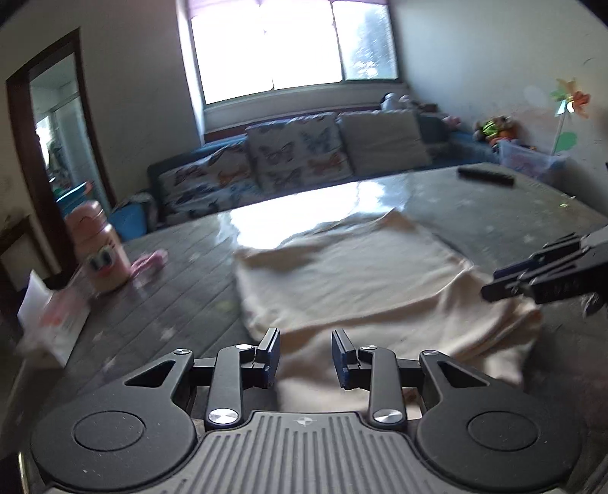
Prompt: Estimate depth: the surface at (198, 151). In cm, please. Just the number.
Response: 170

Prompt: Estimate depth: the surface at (132, 237). In cm, please. Just the number.
Response: 125

Prompt: Estimate depth: the surface at (243, 177). In cm, please. Just the number.
Response: 170

Prompt: Estimate depth: the surface at (162, 227). In cm, please. Just the number.
Response: 151

Prompt: Estimate depth: the surface at (230, 268). In cm, please. Just the number.
Response: 41

Prompt: Estimate depth: the surface at (223, 196). In cm, please. Just the number.
Response: 160

Prompt: Depth reading at the surface at (353, 36)? In cm, please. Just the number.
Response: 217

